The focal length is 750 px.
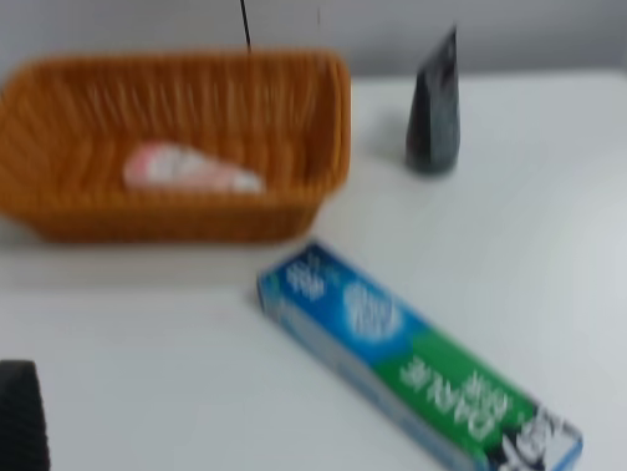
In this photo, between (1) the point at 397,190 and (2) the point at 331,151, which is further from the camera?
(1) the point at 397,190

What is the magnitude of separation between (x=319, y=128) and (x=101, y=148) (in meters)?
0.206

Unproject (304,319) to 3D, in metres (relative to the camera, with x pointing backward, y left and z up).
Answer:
(-0.515, 0.006, -0.058)

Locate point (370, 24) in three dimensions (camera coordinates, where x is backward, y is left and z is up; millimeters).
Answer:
(-745, -56, 210)

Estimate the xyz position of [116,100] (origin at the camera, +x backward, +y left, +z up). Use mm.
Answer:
(-681, 177, 121)

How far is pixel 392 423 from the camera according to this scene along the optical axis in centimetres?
49.5

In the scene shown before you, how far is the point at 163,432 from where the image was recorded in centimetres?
50.5

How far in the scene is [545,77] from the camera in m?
0.739

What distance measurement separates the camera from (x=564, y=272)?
57.3cm

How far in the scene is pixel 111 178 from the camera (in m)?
0.666

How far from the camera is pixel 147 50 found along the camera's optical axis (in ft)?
2.513

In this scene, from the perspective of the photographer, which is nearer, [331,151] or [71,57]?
[331,151]

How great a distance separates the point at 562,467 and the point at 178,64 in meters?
0.447

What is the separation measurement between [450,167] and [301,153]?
13.2 centimetres

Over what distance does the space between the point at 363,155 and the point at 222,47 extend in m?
0.200

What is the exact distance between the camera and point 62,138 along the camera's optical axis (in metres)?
0.689

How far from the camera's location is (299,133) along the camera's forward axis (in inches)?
26.59

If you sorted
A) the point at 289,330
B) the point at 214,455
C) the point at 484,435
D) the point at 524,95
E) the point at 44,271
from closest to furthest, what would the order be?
the point at 484,435 → the point at 214,455 → the point at 289,330 → the point at 44,271 → the point at 524,95

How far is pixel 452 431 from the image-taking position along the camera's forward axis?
0.447 metres

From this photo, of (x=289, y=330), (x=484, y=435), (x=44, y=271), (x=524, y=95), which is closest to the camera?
(x=484, y=435)

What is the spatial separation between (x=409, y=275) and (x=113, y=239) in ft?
0.790

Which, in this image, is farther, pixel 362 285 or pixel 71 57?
pixel 71 57

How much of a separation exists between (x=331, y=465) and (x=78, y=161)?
0.369 m
